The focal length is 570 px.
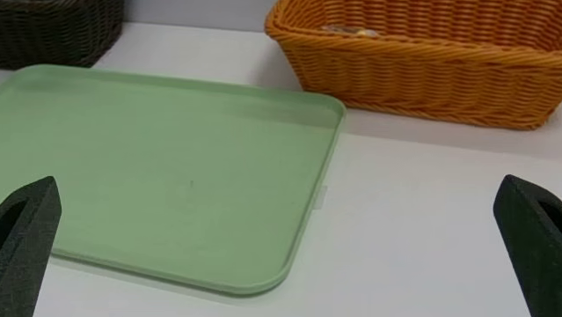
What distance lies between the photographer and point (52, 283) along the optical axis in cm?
39.1

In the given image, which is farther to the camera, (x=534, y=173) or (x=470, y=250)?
(x=534, y=173)

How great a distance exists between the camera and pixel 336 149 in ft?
1.724

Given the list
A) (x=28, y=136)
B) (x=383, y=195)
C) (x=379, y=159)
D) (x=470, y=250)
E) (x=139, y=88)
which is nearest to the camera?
(x=470, y=250)

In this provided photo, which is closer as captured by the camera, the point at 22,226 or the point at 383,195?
the point at 22,226

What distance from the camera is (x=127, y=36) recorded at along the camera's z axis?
0.746 m

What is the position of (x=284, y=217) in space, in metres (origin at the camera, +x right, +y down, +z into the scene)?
(0.002, 0.046, 0.446)

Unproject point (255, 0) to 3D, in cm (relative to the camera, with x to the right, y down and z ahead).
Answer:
(-3.4, -19.3, 72.7)

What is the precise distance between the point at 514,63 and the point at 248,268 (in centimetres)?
27.0

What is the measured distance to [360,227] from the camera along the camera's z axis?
439mm

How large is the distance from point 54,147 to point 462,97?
378 mm

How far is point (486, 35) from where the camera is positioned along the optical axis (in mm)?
644

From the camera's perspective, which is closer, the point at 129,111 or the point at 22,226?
the point at 22,226

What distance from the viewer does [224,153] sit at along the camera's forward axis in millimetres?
517

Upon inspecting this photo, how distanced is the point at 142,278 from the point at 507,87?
1.128 ft

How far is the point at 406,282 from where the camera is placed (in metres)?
0.393

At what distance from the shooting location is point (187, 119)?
0.564m

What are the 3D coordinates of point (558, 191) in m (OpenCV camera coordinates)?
(0.219, 0.028, 0.473)

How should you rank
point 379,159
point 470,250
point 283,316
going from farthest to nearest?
point 379,159
point 470,250
point 283,316

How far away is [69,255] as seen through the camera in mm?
406

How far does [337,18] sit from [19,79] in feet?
1.214

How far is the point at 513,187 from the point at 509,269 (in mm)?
314

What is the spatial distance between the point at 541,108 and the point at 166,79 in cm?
36.2
